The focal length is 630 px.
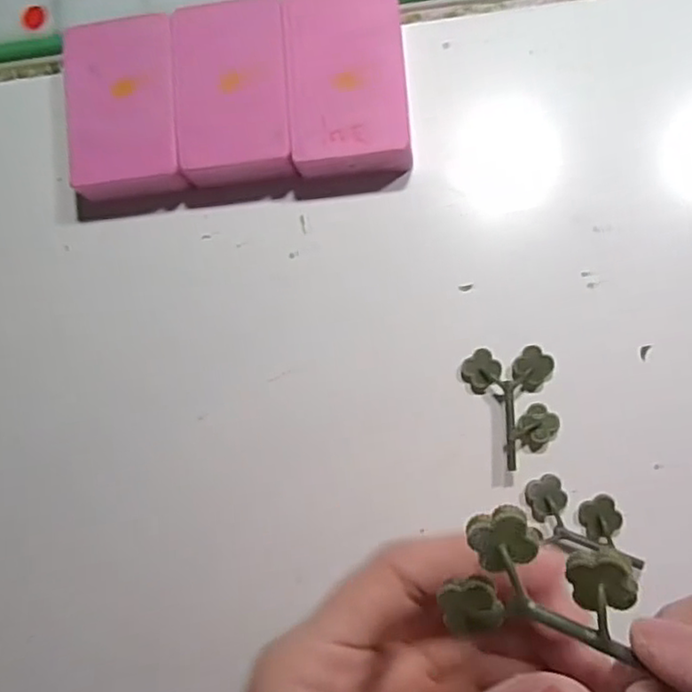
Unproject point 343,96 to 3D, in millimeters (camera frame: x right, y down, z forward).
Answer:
(0, -93, 236)

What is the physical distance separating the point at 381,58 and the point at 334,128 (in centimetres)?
3.2

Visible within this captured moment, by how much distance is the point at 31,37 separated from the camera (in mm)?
281

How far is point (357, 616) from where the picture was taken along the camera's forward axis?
15.6 cm

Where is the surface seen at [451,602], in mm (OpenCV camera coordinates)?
(23, 55, 133)

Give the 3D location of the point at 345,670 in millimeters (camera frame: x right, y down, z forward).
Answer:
(1, 78, 152)

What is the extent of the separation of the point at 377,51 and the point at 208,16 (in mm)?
69

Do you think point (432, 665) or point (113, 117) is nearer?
point (432, 665)

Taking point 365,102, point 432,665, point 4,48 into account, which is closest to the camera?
point 432,665

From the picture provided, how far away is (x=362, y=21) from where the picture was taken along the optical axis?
23.8cm

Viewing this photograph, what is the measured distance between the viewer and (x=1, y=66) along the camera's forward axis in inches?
11.41

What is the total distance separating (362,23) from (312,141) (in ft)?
0.161

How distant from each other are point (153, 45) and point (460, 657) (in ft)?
0.796

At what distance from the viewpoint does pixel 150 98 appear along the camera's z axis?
250mm

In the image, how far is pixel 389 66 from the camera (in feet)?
0.777

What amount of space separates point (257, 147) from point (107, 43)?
0.247ft

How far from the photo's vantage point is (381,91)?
0.234m

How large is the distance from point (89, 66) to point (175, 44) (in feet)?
0.114

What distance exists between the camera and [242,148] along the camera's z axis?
0.791ft

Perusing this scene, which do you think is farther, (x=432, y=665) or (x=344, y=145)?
(x=344, y=145)

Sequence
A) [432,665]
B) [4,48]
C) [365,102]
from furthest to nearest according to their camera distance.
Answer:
[4,48]
[365,102]
[432,665]

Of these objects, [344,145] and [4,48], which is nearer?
[344,145]

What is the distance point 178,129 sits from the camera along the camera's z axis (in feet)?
0.809
